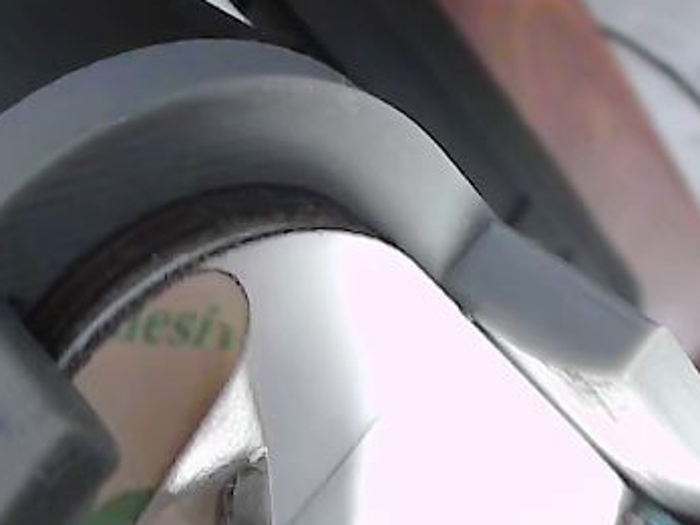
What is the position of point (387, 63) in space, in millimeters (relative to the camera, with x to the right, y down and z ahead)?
(14, -80, 548)

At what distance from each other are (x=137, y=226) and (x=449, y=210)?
0.03 m

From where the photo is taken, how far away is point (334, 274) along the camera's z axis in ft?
0.36

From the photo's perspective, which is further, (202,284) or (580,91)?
(580,91)

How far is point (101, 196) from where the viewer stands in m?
0.10

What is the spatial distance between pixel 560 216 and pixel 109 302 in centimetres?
59.3

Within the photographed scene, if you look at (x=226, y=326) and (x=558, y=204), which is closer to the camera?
(x=226, y=326)

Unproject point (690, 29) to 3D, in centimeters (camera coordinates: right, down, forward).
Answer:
(42.7, -30.3, 170.3)

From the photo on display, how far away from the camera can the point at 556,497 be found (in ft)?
0.48

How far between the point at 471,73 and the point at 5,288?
0.51 meters

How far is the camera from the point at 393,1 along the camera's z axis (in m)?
0.54

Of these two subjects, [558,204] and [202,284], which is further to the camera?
[558,204]

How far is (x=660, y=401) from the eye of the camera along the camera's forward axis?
0.394 feet

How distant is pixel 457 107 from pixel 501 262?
47.5 cm

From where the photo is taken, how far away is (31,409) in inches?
3.22

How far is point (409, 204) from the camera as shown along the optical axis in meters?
0.12

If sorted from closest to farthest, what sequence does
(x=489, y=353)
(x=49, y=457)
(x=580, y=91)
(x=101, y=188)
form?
(x=49, y=457) < (x=101, y=188) < (x=489, y=353) < (x=580, y=91)

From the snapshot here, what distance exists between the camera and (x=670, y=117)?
1567mm

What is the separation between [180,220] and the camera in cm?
10.4

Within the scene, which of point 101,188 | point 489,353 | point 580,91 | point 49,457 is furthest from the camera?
point 580,91

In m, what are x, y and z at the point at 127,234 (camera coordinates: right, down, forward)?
(-0.017, -0.002, 0.103)

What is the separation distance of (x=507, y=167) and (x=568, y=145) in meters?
0.04

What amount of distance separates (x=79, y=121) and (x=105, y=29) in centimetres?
2.1
